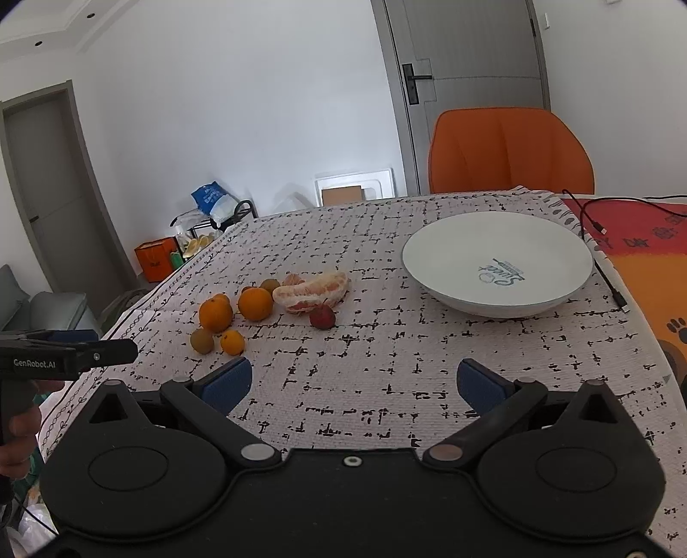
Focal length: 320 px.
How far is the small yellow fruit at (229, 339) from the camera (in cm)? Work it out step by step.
Physical size ≈ 2.6 cm
Opposite edges: (223, 333), (241, 352)
Size in the image = √((241 − 223)² + (352 − 333)²) = 26 px
Distance = focal length × physical size ÷ size in the image = 320 × 2.6 ÷ 26 = 32.0 cm
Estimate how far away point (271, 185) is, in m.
1.94
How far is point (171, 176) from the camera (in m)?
2.02
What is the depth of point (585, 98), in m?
0.91
